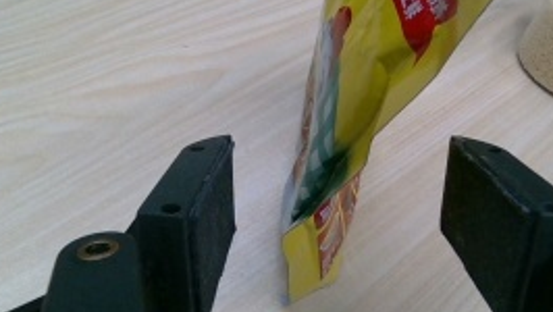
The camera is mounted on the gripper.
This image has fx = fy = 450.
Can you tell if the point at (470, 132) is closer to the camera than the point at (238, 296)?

No.

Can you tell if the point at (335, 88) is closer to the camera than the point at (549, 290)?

No.

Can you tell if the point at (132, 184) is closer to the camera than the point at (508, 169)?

No.

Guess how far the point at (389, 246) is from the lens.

The picture puts the point at (389, 246) at a depth of 18.3 cm.

